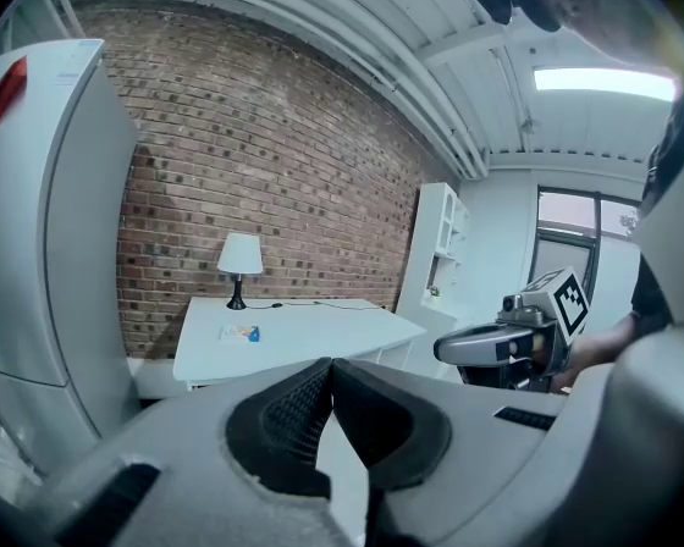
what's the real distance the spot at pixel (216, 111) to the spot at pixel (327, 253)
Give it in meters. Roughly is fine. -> ~1.1 m
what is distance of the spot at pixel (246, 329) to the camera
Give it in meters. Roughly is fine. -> ~0.6 m
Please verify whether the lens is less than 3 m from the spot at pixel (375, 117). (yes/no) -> yes
